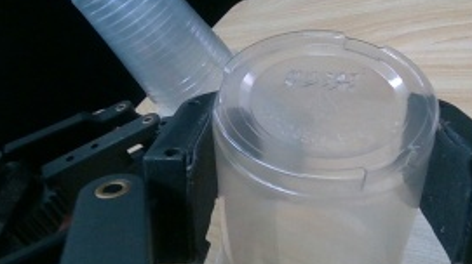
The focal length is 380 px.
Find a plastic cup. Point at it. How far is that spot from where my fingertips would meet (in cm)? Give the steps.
Where the fingertips would meet: pixel (306, 127), depth ≈ 11.2 cm
Plastic cup: pixel (326, 110), depth ≈ 8.6 cm
Forward = object depth - fingertip depth = 8.6 - 11.2 = -2.6 cm
Right of the fingertips ≈ 0.3 cm
Down from the fingertips ≈ -0.5 cm
Straight-line distance = √(forward² + right² + down²) = √((-2.6)² + 0.3² + (-0.5)²) = 2.7 cm
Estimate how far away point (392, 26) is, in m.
0.358
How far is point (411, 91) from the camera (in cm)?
8.8
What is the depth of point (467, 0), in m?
0.327
